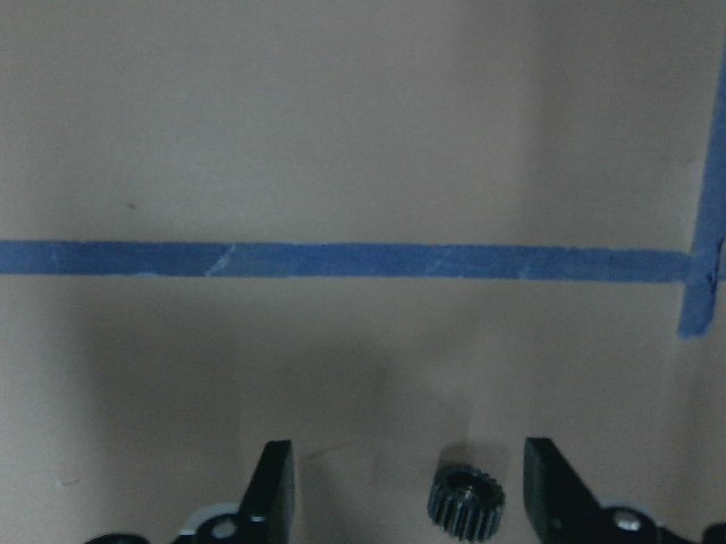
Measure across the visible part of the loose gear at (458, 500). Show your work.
Actual span ≈ 2.2 cm
Endpoints: (430, 492), (502, 514)
Span in the image = sqrt((502 - 430)^2 + (514 - 492)^2) = 75 px
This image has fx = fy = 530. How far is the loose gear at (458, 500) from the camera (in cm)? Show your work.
Distance from the camera = focal length * actual span / span in the image = 530 * 2.2 / 75 = 15.5 cm
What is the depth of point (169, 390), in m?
0.160
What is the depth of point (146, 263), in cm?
15.1
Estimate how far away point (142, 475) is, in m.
0.168
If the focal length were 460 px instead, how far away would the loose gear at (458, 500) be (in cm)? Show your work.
Distance from the camera = focal length * actual span / span in the image = 460 * 2.2 / 75 = 13.5 cm
